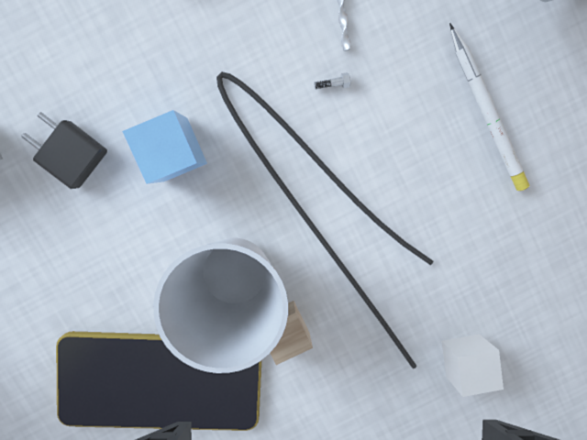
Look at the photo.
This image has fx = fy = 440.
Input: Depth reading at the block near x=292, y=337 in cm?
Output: 31.9
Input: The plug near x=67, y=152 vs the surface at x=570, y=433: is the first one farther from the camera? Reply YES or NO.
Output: NO
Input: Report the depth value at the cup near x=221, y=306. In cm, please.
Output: 33.0
